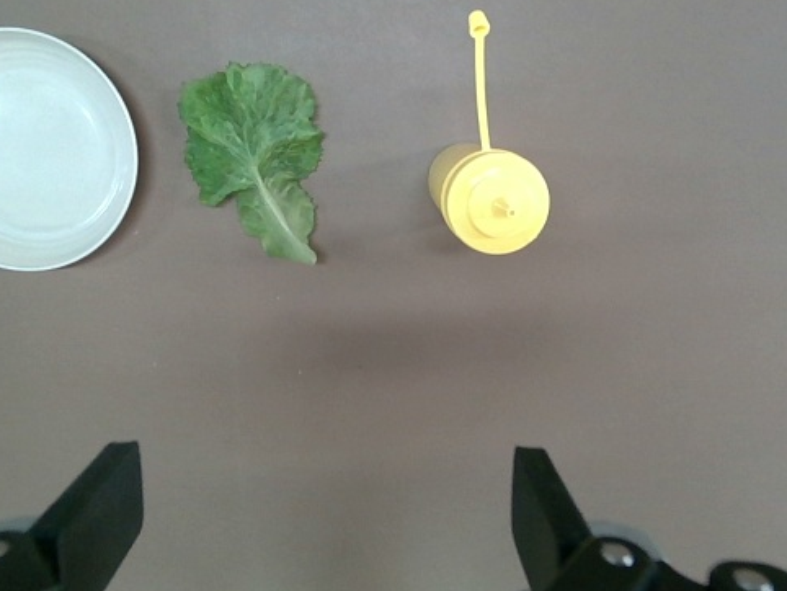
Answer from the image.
Input: To crop the lettuce leaf at (x=257, y=139) out of this picture while leaving the yellow bottle at (x=489, y=193) in, which edge, left or right, should the crop come from?
Output: Left.
Input: If the goal is to get the lettuce leaf at (x=257, y=139) farther from the photo's vertical midline, should I tap its right or left side?
Output: Right.
Input: Suppose a hand presses on the camera-view left side of the yellow bottle at (x=489, y=193) and shoves it sideways; will the yellow bottle at (x=489, y=193) go away from the gripper or toward the gripper?
Output: Away from the gripper.
